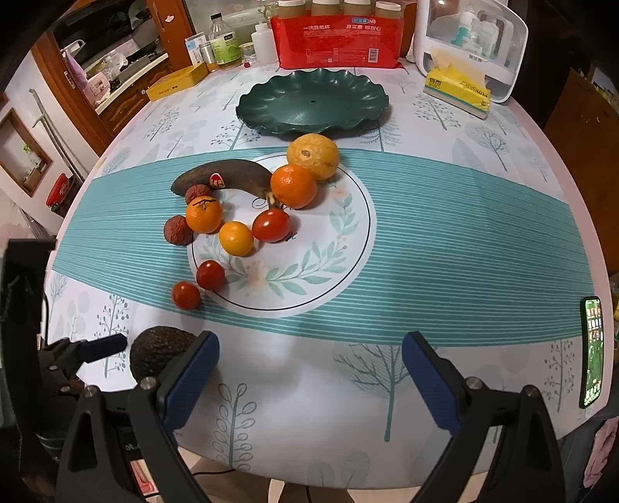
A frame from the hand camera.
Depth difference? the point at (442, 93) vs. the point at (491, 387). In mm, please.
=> 160
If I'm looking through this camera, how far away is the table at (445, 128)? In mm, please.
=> 286
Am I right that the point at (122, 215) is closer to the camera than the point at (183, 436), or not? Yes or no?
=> no
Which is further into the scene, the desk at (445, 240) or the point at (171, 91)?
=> point at (171, 91)
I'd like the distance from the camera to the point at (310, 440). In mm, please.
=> 154
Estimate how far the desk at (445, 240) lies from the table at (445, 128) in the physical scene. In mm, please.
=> 223
